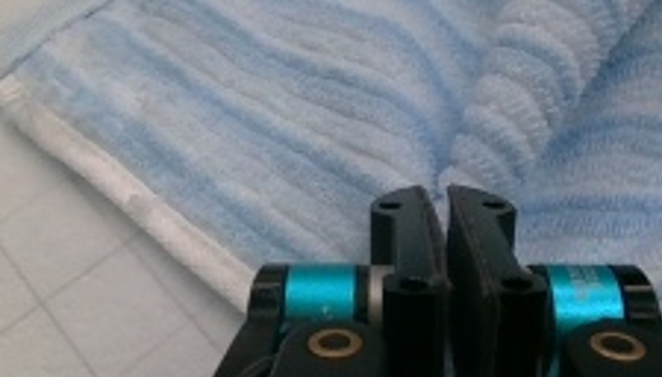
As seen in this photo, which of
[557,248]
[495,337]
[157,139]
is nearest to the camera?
[495,337]

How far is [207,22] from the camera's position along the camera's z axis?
0.556 ft

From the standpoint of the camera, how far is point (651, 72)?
14.6cm

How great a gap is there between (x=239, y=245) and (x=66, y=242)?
0.04 m

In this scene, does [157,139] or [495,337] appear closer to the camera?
[495,337]

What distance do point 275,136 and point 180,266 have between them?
0.03 meters

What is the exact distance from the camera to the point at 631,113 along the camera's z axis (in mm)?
138

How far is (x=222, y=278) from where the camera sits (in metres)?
0.13

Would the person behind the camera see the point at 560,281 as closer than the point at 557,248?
Yes

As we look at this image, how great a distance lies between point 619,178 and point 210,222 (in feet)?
0.27

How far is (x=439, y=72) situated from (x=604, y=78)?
0.126 feet

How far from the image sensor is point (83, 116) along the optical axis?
153 mm

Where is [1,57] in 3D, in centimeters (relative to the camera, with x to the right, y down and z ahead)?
(-8.1, -3.2, 16.5)

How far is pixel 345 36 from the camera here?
0.535 feet

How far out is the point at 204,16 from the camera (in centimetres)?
17.1

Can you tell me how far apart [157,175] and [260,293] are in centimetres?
6.8

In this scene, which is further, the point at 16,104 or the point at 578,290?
the point at 16,104

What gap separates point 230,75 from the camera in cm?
15.8

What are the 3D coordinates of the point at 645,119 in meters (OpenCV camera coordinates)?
(0.070, -0.015, 0.137)

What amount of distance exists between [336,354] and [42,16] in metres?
0.15

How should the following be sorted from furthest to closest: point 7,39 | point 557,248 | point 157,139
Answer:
1. point 7,39
2. point 157,139
3. point 557,248

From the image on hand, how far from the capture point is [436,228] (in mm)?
94

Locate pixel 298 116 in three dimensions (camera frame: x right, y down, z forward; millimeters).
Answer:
(-7, -16, 144)
